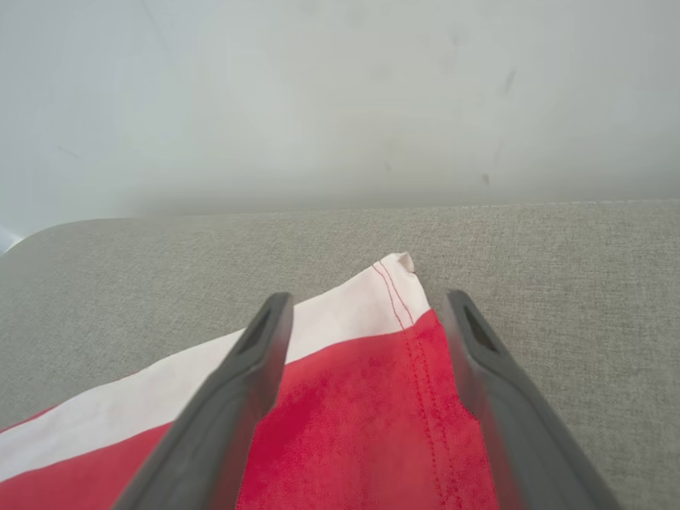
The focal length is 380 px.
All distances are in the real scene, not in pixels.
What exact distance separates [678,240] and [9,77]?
2.007 feet

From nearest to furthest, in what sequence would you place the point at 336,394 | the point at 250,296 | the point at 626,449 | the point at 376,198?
the point at 626,449 → the point at 336,394 → the point at 250,296 → the point at 376,198

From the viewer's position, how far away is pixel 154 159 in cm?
47.6

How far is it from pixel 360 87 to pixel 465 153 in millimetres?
99

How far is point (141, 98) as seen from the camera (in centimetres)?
40.8

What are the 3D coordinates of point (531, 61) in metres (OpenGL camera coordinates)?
(0.127, 0.129, -0.250)

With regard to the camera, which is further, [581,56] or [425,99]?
[425,99]

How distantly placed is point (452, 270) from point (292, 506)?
0.117 m

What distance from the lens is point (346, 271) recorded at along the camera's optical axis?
0.208m

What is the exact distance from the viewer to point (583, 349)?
0.392ft

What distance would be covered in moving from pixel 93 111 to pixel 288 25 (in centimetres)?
27.4

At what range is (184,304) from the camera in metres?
0.244

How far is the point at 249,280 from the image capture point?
0.780 ft

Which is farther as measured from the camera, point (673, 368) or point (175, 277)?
point (175, 277)

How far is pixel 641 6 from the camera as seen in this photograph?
204mm

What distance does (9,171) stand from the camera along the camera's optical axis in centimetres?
62.0

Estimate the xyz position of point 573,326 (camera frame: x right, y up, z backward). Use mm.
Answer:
(84, -25, -127)

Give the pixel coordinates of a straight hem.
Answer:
(427, 372)
